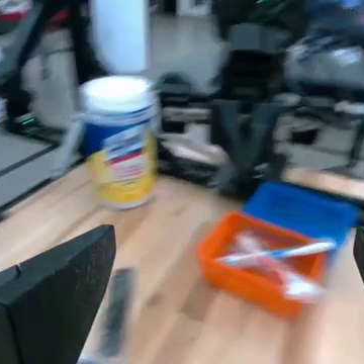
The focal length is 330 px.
The packet @ (271,252) sits 35.1 cm from the gripper's fingertips.
